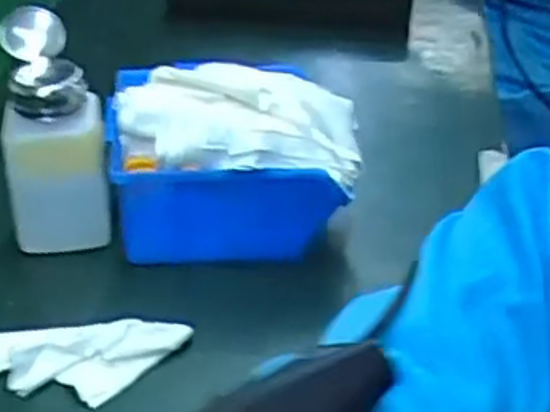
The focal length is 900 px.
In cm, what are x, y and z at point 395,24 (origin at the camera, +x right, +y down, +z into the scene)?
(9.9, -14.9, 73.7)

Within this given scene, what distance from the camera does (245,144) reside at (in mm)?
469

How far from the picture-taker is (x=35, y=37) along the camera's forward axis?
469 mm

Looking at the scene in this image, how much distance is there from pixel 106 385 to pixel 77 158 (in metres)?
0.12

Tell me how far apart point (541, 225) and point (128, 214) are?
22.9cm

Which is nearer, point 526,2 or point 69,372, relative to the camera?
point 69,372

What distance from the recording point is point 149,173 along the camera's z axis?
0.47 metres

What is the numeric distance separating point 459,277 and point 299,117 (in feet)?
0.58

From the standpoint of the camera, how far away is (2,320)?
47.1cm

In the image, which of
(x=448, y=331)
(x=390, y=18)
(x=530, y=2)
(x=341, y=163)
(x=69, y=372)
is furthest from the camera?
(x=530, y=2)

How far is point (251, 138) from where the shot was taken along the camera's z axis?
47.0 centimetres

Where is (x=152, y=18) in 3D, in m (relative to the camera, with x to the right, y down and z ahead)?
(-0.133, -0.204, 0.975)

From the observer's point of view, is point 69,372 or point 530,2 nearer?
point 69,372

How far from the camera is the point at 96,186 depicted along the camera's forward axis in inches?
19.12

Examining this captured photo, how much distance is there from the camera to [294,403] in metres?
0.26

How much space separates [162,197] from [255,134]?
60 mm

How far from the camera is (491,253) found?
35.4 cm

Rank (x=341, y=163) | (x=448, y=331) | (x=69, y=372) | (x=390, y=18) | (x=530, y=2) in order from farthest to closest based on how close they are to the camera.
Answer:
(x=530, y=2) → (x=390, y=18) → (x=341, y=163) → (x=69, y=372) → (x=448, y=331)

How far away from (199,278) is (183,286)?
1.1 cm

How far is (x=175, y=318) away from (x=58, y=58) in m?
0.15

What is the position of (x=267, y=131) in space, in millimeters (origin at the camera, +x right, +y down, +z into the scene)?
(-4, -39, 477)

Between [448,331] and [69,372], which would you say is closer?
[448,331]

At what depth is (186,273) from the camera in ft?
1.64
